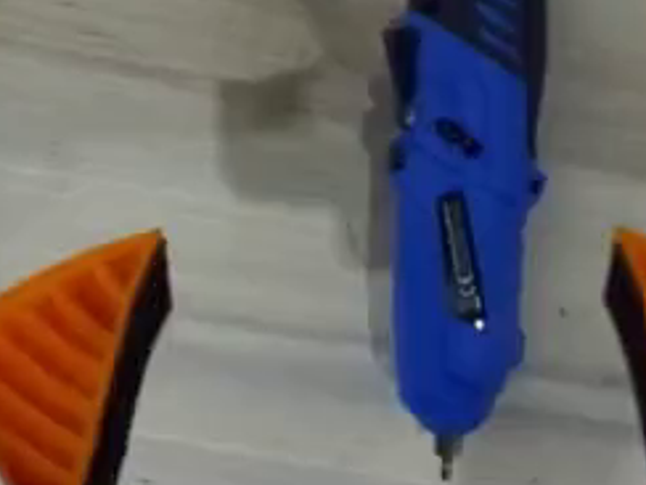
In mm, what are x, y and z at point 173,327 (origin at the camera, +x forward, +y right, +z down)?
(392, -60, 34)

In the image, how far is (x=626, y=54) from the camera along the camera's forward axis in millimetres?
353

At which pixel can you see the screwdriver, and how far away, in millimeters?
(459,133), 324 millimeters

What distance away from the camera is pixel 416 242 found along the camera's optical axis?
339 millimetres

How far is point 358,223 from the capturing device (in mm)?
376

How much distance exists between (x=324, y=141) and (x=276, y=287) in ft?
0.205

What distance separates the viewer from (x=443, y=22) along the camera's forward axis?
1.028 feet

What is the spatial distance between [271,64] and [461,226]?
0.093 metres

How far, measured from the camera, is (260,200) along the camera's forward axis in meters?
0.373

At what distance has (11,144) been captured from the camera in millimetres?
365

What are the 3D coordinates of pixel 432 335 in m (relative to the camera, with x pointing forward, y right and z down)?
(0.347, 0.039, 0.033)

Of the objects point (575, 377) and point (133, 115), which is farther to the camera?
point (575, 377)

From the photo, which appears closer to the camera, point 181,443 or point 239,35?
point 239,35

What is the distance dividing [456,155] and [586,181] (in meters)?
0.072

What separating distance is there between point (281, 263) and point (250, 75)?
0.075 m

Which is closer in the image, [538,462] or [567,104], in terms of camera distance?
[567,104]

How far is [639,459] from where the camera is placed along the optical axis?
41.4cm

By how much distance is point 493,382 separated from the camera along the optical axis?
14.04 inches
